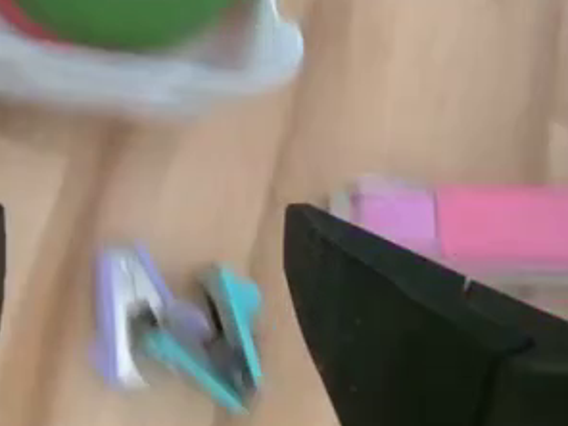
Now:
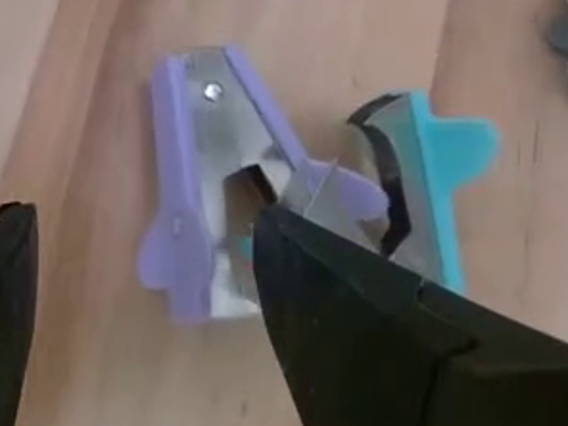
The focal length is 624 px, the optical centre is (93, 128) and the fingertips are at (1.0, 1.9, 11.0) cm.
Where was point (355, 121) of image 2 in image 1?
[196, 280]
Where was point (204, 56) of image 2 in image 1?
[123, 245]
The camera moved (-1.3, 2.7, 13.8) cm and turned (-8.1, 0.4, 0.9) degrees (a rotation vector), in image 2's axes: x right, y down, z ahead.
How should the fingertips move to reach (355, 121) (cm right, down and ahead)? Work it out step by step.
In image 1: (196, 280)
Lens distortion: small
With the camera's turn undone = (196, 280) rotated by (8.1, -0.4, -0.9) degrees = (191, 187)
Disparity in x = 191 - 355 = -164 px
Pixels from centre = 191 - 93 = 98 px
Depth = (focal length * move right - pixels from centre * move ahead) / disparity = (624 * (-1.3) - 98 * 13.8) / (-164) = (-811.2 - 1352.4) / (-164) = -2163.6 / (-164) = 13.2 cm
Right of the camera = (x - centre x) * depth / focal length = (355 - 93) * 13.2 / 624 = 5.5 cm
Down from the camera = (y - centre y) * depth / focal length = (121 - 128) * 13.2 / 624 = -0.1 cm
From the fingertips = (right, down, depth) - fingertips = (5.5, -0.1, 13.2) - (1.0, 1.9, 11.0) = (4.5, -2.0, 2.2) cm
Between the fingers? no
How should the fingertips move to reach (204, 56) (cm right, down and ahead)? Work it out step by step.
In image 1: (123, 245)
Lens distortion: small
With the camera's turn undone = (123, 245) rotated by (8.1, -0.4, -0.9) degrees = (119, 155)
Disparity in y = 155 - 56 = 99 px
Pixels from centre = 155 - 128 = 27 px
Depth = (focal length * move down - pixels from centre * move ahead) / disparity = (624 * 2.7 - 27 * 13.8) / 99 = (1684.8 - 372.6) / 99 = 1312.2 / 99 = 13.3 cm
Right of the camera = (x - centre x) * depth / focal length = (204 - 93) * 13.3 / 624 = 2.4 cm
Down from the camera = (y - centre y) * depth / focal length = (56 - 128) * 13.3 / 624 = -1.5 cm
From the fingertips = (right, down, depth) - fingertips = (2.4, -1.5, 13.3) - (1.0, 1.9, 11.0) = (1.4, -3.4, 2.3) cm
Between the fingers? no
